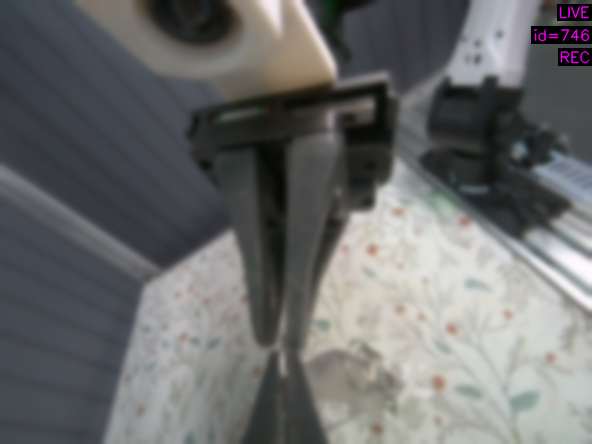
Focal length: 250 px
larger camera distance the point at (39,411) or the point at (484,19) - The point at (39,411).
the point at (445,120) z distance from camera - 0.310 meters.
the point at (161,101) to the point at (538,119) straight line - 0.658 meters.
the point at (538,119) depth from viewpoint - 0.406 meters.
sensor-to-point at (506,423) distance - 0.237 meters.
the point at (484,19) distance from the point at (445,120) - 0.092 meters.
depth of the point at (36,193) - 0.530 meters.
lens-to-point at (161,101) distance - 0.493 meters.
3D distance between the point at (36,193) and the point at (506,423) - 0.863 meters.
